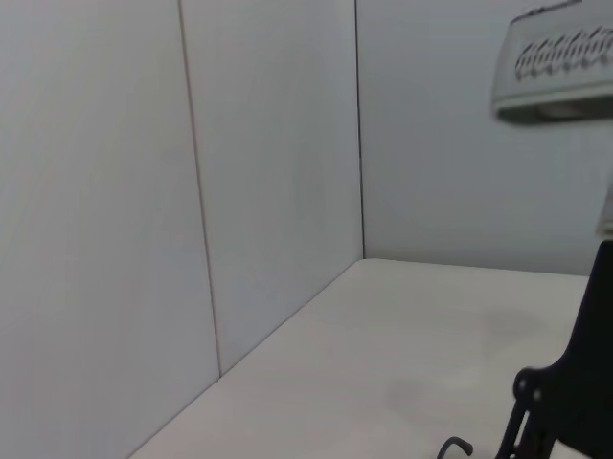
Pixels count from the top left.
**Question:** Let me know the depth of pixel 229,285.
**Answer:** 56.3 centimetres

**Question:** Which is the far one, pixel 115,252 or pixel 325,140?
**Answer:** pixel 325,140

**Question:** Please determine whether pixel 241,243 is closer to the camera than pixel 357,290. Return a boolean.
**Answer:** true

